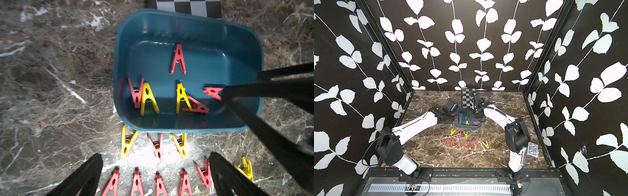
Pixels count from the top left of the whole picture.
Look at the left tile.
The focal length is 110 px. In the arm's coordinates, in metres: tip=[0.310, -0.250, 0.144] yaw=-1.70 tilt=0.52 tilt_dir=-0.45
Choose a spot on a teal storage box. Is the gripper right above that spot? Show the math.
Teal storage box: pixel (118, 50)
Going straight down, the gripper lands at: (146, 134)
Error right in the image ≈ -0.038 m
Error up in the image ≈ 0.108 m
Image right, in the arm's axes = (cos(yaw), sin(yaw)) = (cos(-1.70), sin(-1.70)) = (-0.129, -0.992)
Image up, in the arm's axes = (-sin(yaw), cos(yaw)) = (0.992, -0.129)
Move = error right * image right + error up * image up = -0.038 * (-0.129, -0.992) + 0.108 * (0.992, -0.129) = (0.112, 0.024) m
Goal = tip + move = (0.310, -0.250) + (0.112, 0.024) = (0.422, -0.226) m
Length of the move = sqrt(0.112^2 + 0.024^2) = 0.115 m
Lined up (within 0.02 m)? 0.115 >= 0.02, so no
